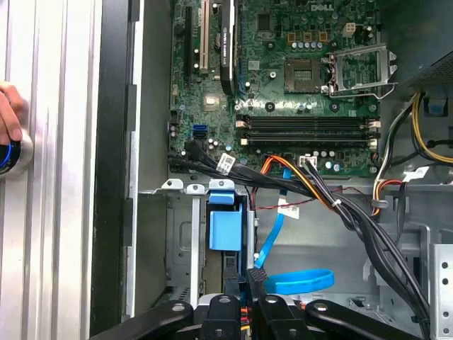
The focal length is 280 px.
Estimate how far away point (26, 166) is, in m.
0.37
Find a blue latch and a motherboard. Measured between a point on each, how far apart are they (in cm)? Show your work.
Blue latch: pixel (225, 226), depth ~ 19.0 cm
Motherboard: pixel (263, 88), depth ~ 33.4 cm
Offset in the image plane ~ 14.5 cm
Depth offset = 33.4 - 19.0 = 14.4 cm
Distance = sqrt(offset in the image plane**2 + depth offset**2) = sqrt(14.5**2 + 14.4**2) = 20.4 cm
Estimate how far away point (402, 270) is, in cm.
22.1
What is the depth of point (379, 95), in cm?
31.0
